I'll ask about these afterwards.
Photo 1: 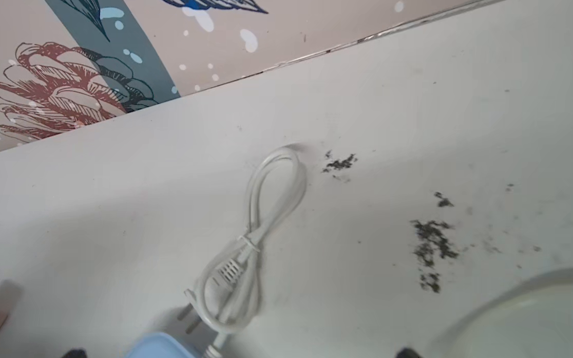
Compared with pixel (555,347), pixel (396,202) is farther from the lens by 6.6 centimetres.
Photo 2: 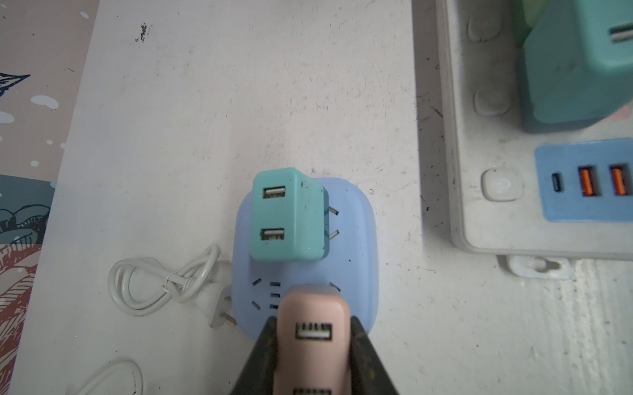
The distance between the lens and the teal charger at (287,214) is 10.1 centimetres.
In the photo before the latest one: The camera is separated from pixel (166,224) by 31.4 centimetres.
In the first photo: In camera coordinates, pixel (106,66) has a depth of 41.2 centimetres.
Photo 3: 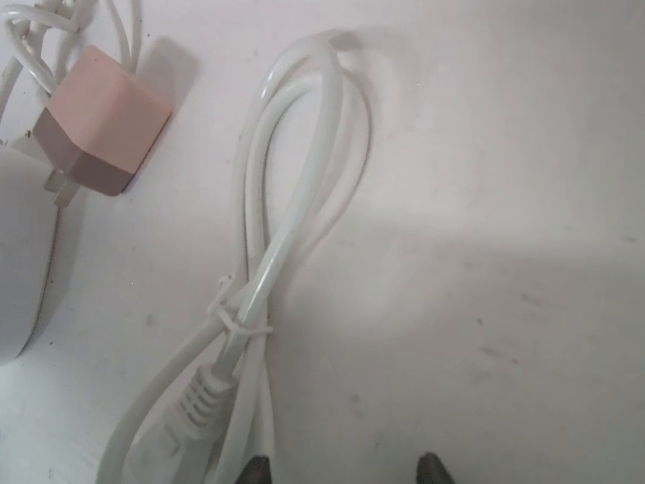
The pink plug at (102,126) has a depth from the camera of 15.7 centimetres.
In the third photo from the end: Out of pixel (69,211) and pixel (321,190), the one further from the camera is pixel (69,211).
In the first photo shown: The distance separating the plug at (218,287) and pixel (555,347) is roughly 20.3 centimetres.
